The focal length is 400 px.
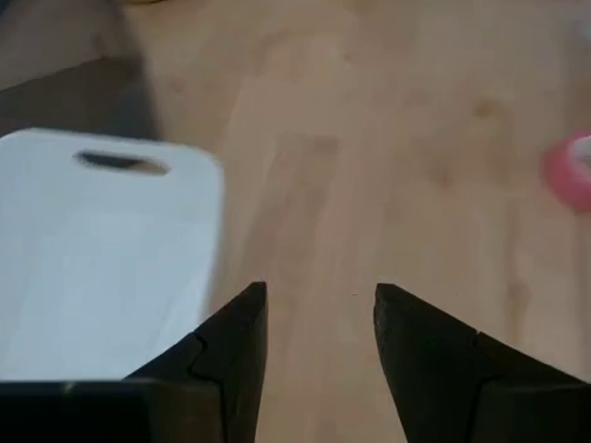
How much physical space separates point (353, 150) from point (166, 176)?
0.153 metres

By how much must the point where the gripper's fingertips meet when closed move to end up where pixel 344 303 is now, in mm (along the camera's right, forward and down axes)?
(27, 163, 35)

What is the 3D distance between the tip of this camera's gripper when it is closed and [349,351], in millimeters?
165

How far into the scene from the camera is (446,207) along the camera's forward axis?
30.8 centimetres

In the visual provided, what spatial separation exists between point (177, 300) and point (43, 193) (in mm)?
111

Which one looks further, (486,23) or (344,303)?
(486,23)

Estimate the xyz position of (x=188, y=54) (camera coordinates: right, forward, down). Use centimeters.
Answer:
(-9.8, 36.4, -15.3)

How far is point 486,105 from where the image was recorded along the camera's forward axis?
35.3 centimetres

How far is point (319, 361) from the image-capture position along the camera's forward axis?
255 millimetres

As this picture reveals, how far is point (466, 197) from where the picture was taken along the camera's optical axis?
0.312 meters

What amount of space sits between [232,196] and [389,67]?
19.2 centimetres

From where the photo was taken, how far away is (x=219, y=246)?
0.926ft

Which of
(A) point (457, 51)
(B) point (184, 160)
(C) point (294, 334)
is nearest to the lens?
(B) point (184, 160)

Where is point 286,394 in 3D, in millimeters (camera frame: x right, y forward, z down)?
(-6, 246, 108)

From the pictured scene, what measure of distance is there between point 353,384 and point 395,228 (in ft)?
0.377

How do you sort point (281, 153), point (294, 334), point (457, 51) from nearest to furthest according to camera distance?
1. point (294, 334)
2. point (281, 153)
3. point (457, 51)

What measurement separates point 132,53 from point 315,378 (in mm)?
321

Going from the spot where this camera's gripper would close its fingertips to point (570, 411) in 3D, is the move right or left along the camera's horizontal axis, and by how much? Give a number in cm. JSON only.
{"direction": "right", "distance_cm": 2.3}

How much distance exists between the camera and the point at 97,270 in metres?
0.269

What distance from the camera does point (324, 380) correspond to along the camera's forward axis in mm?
250

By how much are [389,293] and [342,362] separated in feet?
0.571

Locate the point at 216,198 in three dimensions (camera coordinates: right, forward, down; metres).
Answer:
(-0.045, 0.222, -0.013)

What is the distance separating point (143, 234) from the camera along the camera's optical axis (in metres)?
0.279

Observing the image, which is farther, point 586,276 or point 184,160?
point 586,276

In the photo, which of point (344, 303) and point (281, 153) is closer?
point (344, 303)

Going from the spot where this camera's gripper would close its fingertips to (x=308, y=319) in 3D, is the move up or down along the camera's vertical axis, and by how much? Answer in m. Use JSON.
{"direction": "down", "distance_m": 0.045}

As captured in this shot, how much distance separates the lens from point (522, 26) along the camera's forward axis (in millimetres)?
399
